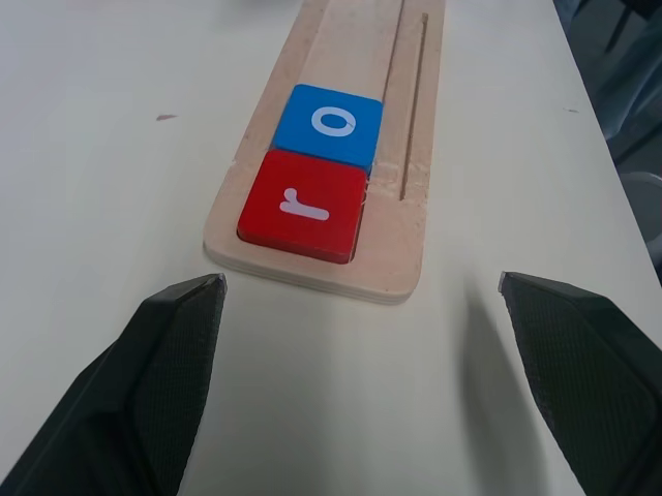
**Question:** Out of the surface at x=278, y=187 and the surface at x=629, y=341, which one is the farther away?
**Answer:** the surface at x=278, y=187

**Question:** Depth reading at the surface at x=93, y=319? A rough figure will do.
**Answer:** 0.10 meters

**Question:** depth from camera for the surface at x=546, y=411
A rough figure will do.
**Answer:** 0.08 meters

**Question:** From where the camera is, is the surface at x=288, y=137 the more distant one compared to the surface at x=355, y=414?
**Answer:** yes

